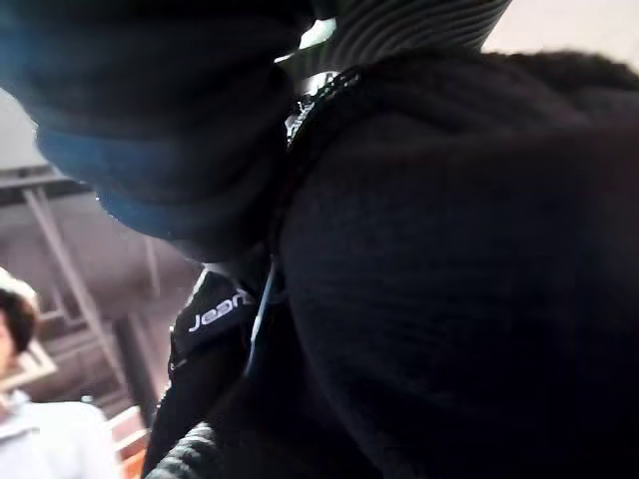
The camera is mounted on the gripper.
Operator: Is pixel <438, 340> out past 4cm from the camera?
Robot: yep
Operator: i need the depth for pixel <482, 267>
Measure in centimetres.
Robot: 5.6cm
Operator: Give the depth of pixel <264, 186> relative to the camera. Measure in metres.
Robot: 0.079m
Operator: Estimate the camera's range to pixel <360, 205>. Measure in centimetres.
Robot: 6.5cm
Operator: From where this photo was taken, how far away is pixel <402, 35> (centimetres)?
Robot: 8.7cm
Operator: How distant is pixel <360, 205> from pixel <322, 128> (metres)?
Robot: 0.023m
